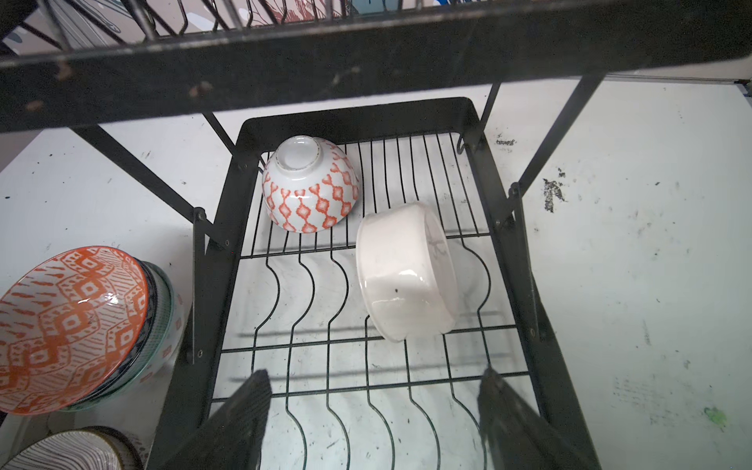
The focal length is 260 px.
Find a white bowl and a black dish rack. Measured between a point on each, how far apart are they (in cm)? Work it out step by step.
White bowl: at (405, 270), depth ~ 18.3 cm
Black dish rack: at (233, 67), depth ~ 6.7 cm
Gap in the image plane ~ 8.6 cm
Depth gap = 18.3 - 6.7 = 11.6 cm
Straight-line distance = sqrt(gap in the image plane**2 + depth gap**2) = sqrt(8.6**2 + 11.6**2) = 14.4 cm
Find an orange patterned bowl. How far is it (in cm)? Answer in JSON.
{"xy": [74, 309], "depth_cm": 24.3}
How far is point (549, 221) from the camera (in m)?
0.310
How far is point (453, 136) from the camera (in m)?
0.367
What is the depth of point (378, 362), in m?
0.245
